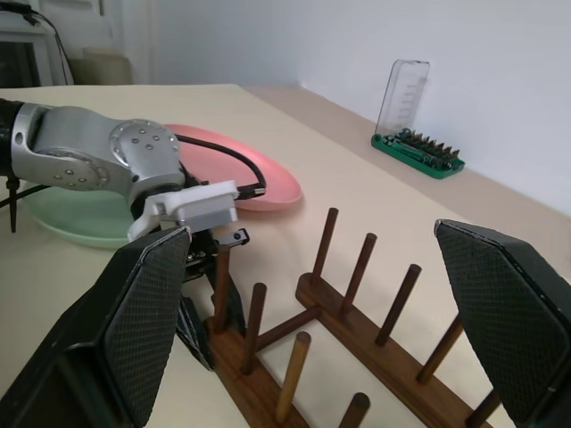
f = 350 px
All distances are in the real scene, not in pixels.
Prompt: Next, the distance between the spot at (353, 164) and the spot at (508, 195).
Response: Best guess: 28 cm.

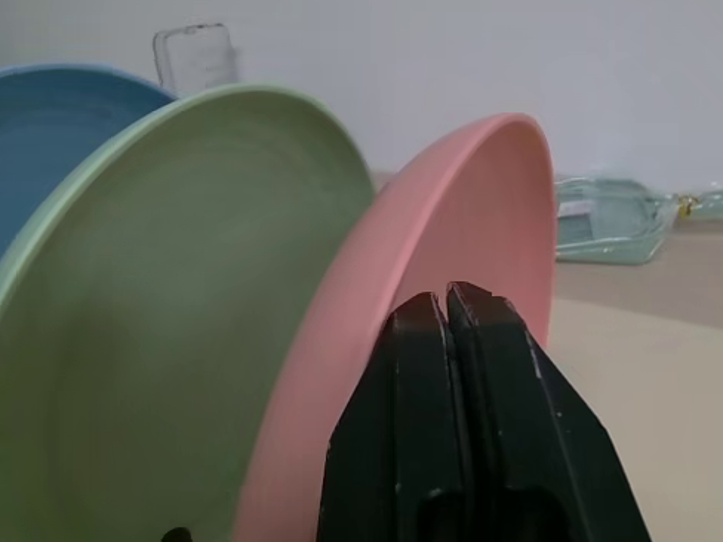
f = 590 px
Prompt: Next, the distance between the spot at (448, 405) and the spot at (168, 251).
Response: Best guess: 10 cm.

